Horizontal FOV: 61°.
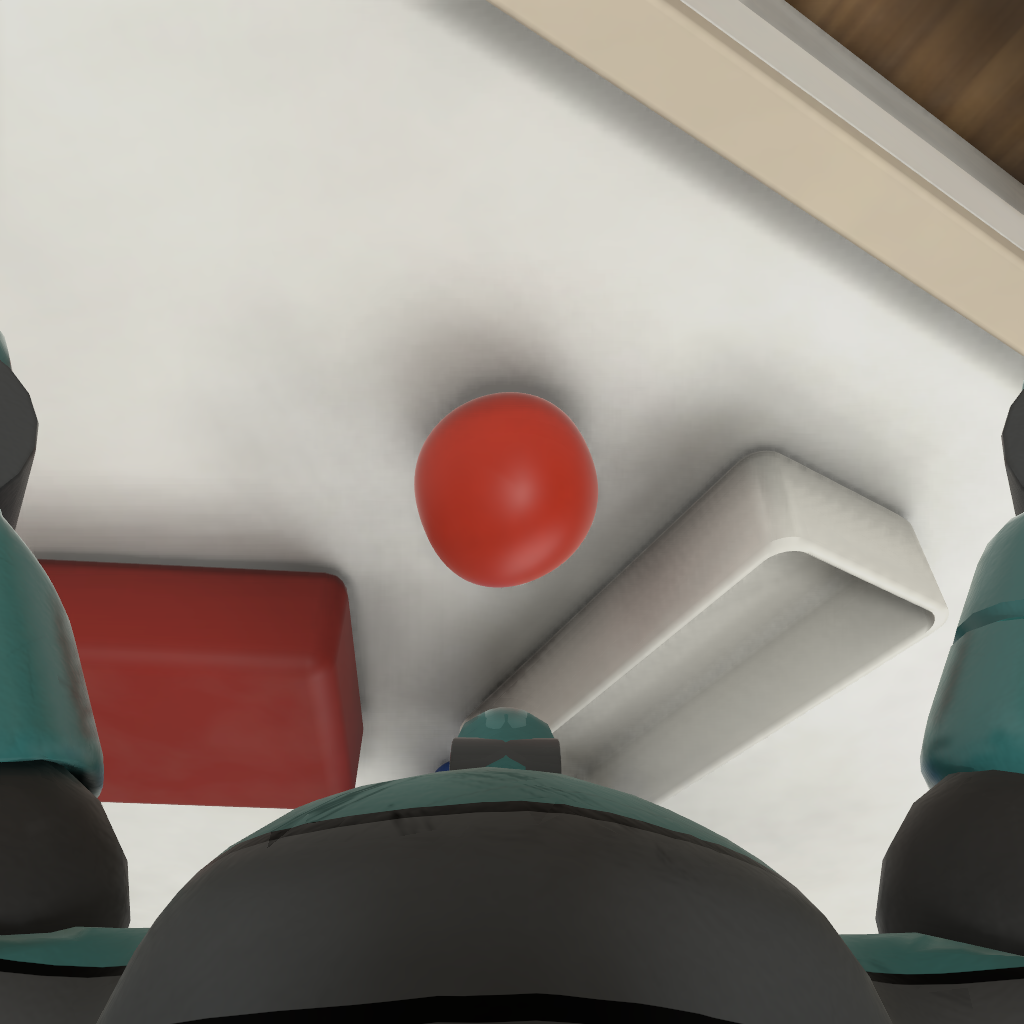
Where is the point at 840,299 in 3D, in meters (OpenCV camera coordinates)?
(0.097, -0.063, 0.254)

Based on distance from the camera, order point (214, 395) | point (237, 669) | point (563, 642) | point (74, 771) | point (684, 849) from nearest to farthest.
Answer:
point (684, 849), point (74, 771), point (214, 395), point (237, 669), point (563, 642)

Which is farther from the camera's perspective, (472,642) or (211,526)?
(472,642)

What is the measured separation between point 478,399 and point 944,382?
0.149m

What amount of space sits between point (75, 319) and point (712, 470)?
8.35 inches

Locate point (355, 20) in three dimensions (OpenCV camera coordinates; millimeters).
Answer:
(-37, -115, 202)

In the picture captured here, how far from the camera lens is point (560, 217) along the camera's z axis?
0.776 feet

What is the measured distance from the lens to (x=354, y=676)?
37.0cm

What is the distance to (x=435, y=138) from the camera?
0.726 ft

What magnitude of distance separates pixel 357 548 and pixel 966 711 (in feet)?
0.942

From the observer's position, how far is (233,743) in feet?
1.127

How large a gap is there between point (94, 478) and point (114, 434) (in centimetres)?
2.5

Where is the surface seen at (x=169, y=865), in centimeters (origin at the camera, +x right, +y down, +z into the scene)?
(-22.1, 22.8, 55.5)

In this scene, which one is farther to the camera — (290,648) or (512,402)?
(290,648)

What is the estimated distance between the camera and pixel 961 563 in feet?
1.108

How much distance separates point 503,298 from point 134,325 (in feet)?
0.371

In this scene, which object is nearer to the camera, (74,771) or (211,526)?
(74,771)

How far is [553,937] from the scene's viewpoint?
2.9cm

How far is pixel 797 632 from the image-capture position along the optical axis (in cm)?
34.8

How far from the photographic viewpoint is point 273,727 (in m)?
0.335

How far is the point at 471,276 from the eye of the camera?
9.83 inches

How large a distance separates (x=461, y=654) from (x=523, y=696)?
34 mm

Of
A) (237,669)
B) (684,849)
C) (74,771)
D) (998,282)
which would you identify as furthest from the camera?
(237,669)
